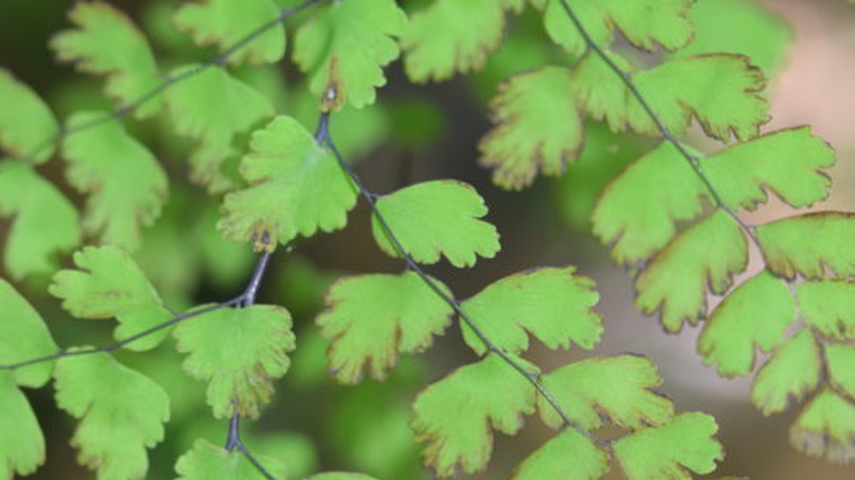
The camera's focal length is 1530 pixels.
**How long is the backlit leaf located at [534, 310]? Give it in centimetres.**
Roughly 1.5 cm.

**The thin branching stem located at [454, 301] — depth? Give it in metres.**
Roughly 0.169 m.

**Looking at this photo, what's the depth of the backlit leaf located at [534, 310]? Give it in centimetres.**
Roughly 16.9 cm.

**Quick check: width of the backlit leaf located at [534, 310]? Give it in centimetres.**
Roughly 0.8 cm.

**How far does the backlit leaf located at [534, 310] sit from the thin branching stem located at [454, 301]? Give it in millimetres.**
Roughly 9 mm.

